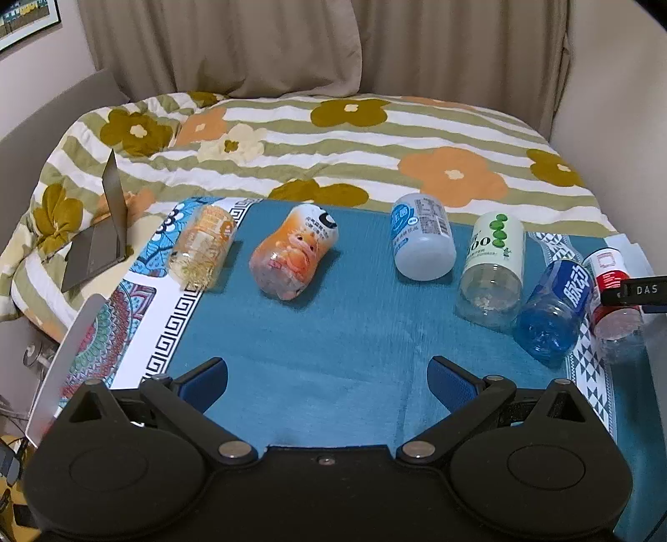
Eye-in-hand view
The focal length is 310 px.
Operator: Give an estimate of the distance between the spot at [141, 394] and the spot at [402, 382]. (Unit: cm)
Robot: 21.0 cm
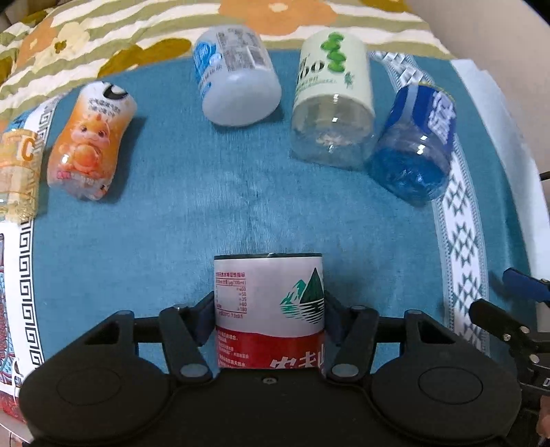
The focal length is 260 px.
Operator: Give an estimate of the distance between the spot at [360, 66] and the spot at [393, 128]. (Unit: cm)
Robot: 5.4 cm
